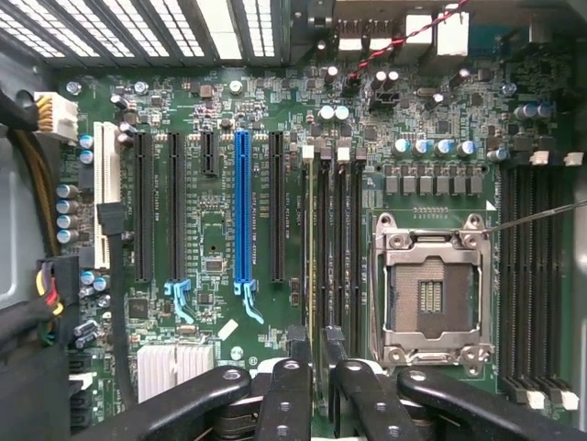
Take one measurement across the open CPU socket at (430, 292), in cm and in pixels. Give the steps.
True span ≈ 8.4 cm
Opposite edges: (430, 230), (431, 364)
Apparent span = √((431 - 430)² + (364 - 230)²) = 134 px
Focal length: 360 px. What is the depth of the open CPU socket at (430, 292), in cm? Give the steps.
Depth = focal length · true span / apparent span = 360 · 8.4 / 134 = 22.6 cm
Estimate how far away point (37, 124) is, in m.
0.18
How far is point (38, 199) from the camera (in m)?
0.21
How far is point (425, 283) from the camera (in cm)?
22.5
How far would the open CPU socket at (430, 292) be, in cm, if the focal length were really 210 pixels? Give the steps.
Depth = focal length · true span / apparent span = 210 · 8.4 / 134 = 13.2 cm
